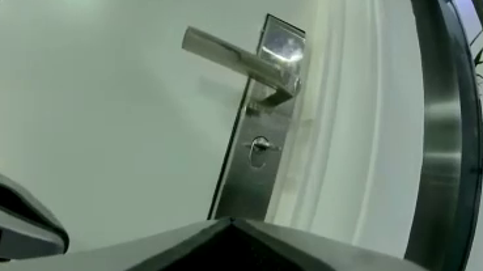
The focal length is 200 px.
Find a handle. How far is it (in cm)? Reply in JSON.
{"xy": [214, 49], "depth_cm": 18.0}
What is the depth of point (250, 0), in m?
0.282
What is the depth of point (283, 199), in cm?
24.0
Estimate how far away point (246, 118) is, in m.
0.247
